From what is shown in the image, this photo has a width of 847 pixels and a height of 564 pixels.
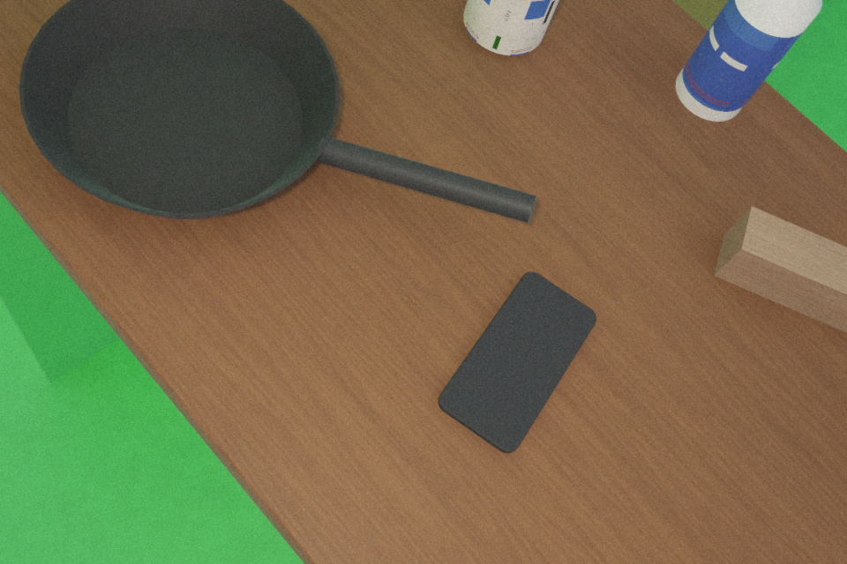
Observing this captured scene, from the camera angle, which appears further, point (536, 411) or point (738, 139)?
point (738, 139)

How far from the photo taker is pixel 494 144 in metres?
0.766

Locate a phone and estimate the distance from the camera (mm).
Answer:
[517,362], 667 mm

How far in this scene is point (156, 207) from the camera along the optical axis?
0.676 metres

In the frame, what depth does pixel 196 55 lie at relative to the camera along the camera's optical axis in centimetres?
74.7

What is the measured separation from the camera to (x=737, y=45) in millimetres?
746

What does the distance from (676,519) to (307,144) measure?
40.5 centimetres

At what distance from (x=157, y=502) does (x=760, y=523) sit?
1085 mm

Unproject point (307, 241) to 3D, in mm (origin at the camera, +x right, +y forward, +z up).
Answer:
(-91, 690, 32)

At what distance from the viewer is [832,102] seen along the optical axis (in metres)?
2.170

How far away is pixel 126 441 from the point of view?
4.920 feet

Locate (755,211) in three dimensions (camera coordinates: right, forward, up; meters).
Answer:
(0.274, 0.725, 0.059)

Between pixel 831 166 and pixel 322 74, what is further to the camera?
pixel 831 166

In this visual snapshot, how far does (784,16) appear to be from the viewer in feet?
2.313

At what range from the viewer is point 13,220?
3.624 ft

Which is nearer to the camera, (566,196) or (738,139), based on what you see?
(566,196)

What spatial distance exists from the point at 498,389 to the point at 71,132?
1.277 feet

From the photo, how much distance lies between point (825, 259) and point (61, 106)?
2.052 ft
